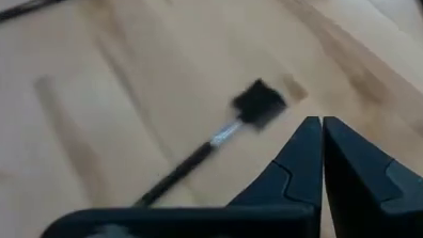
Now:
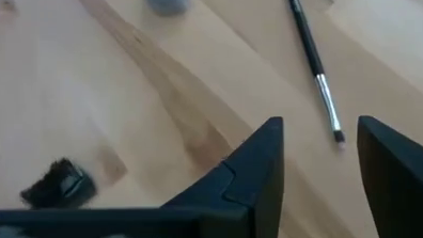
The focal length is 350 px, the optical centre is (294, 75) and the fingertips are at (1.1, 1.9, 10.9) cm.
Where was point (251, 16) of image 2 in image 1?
out of view
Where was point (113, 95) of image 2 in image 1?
[285, 39]
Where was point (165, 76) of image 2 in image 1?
[324, 30]
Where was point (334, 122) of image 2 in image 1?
out of view
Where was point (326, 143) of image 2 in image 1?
out of view
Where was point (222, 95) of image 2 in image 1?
[371, 49]
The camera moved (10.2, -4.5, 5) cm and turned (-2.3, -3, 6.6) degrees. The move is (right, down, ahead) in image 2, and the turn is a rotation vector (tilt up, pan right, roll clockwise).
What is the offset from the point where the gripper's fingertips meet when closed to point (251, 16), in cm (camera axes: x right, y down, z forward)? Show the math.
In image 1: out of view, so can't triangulate
Depth by eye ≈ 21.1 cm
Right of the camera = (x − centre x) × depth / focal length = (251 − 294) × 21.1 / 350 = -2.6 cm
Down from the camera = (y − centre y) × depth / focal length = (16 − 75) × 21.1 / 350 = -3.6 cm
Offset = (right, down, depth) − fingertips = (-2.6, -3.6, 21.1) − (1.1, 1.9, 10.9) = (-3.7, -5.5, 10.2) cm
Would the fingertips close on that exact spot? no
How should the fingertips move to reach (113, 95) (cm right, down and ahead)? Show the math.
In image 1: (285, 39)
Lens distortion: small
Without the rotation = (285, 39) rotated by (2.3, 3, -6.6) degrees = (298, 25)
Parallax in x = 298 − 113 = 185 px
Pixels from centre = 298 − 294 = 4 px
Depth = (focal length × move right − pixels from centre × move ahead) / parallax = (350 × 10.2 − 4 × 5) / 185 = (3570 − 20) / 185 = 3550 / 185 = 19.2 cm
Right of the camera = (x − centre x) × depth / focal length = (113 − 294) × 19.2 / 350 = -9.9 cm
Down from the camera = (y − centre y) × depth / focal length = (95 − 75) × 19.2 / 350 = 1.1 cm
Offset = (right, down, depth) − fingertips = (-9.9, 1.1, 19.2) − (1.1, 1.9, 10.9) = (-11.0, -0.8, 8.3) cm
Would the fingertips close on that exact spot? no
